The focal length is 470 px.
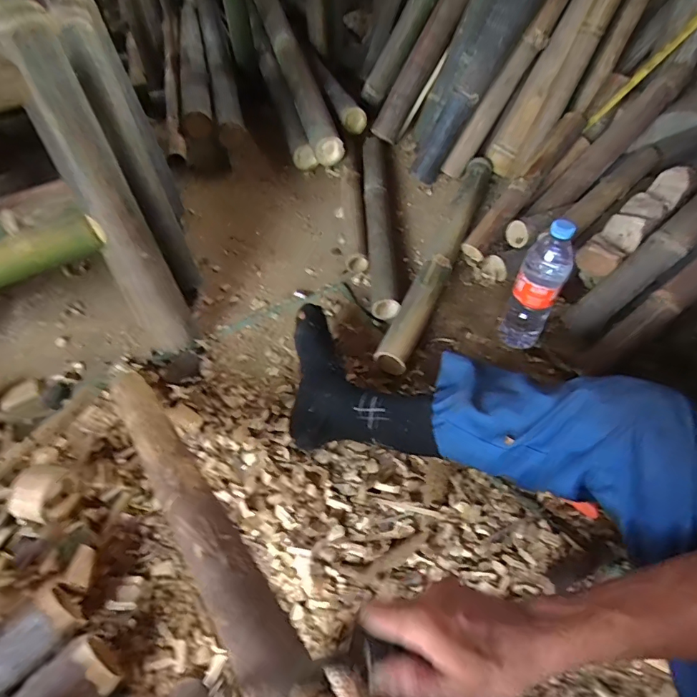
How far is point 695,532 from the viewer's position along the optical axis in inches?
15.84

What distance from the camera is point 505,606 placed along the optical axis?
38.6 cm

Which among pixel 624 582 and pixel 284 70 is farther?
pixel 284 70

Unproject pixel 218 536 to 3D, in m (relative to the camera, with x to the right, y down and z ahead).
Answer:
(-0.128, 0.184, 0.462)

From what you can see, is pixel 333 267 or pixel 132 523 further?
pixel 333 267

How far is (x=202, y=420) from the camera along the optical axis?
0.750 metres

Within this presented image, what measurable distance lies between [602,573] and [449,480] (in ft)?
0.683

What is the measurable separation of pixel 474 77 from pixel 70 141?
0.872 meters

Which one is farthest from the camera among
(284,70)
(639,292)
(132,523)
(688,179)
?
(284,70)

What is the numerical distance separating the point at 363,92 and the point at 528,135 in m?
0.507

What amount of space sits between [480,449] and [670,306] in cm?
40.8

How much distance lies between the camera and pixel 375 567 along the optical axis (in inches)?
23.03

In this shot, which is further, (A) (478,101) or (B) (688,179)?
(A) (478,101)

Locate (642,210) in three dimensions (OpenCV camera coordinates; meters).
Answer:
(0.532, -0.249, 0.850)

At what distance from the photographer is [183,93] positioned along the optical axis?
51.25 inches

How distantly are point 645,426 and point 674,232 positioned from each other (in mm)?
420

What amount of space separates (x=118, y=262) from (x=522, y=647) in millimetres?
723

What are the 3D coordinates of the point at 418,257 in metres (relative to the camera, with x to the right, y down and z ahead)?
(0.148, -0.192, 0.988)

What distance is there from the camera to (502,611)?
1.251 feet

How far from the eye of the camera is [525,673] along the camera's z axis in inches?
13.72

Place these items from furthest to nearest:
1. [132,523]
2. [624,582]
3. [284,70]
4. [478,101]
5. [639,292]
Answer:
[284,70] > [478,101] > [639,292] > [132,523] > [624,582]

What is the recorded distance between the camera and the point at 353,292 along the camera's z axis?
931 millimetres

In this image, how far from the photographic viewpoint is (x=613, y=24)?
991 mm
